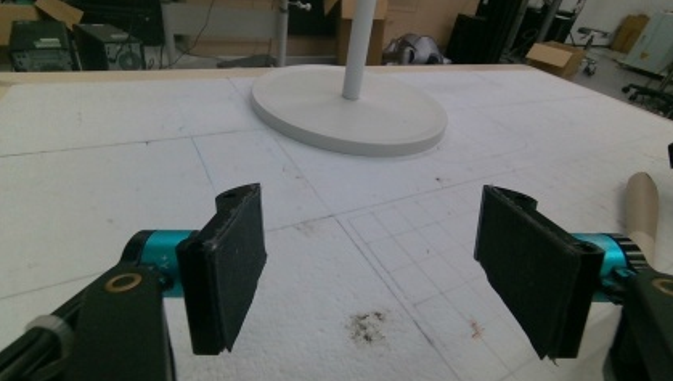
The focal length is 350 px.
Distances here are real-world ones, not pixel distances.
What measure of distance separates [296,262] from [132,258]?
122 millimetres

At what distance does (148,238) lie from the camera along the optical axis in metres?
0.08

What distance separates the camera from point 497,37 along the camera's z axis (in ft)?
4.46

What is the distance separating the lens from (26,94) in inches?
12.14

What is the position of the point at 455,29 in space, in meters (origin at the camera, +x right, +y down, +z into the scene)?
(1.061, -1.435, 3.095)

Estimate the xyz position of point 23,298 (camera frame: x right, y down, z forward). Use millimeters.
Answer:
(-141, 48, 156)

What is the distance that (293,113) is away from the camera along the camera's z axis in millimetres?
324

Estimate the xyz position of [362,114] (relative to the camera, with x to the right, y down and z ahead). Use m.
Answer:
(0.025, -0.075, 0.346)

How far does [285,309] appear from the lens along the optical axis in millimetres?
170

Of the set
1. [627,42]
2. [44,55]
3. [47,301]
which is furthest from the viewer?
[627,42]

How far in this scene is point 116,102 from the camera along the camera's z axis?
0.32 metres

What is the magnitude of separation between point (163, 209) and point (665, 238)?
0.36 metres

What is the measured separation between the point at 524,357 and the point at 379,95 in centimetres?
30.1

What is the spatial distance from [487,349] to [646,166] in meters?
0.35

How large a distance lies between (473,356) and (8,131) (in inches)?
13.58

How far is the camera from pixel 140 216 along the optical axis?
207mm

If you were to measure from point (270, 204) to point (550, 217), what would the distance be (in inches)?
8.35

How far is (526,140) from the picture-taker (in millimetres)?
381

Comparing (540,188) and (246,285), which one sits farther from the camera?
(540,188)

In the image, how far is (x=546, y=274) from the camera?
0.245 ft

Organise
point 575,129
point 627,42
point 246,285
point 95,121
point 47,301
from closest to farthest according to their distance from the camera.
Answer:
point 246,285 < point 47,301 < point 95,121 < point 575,129 < point 627,42

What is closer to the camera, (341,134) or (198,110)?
(341,134)

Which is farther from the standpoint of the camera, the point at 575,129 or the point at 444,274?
the point at 575,129
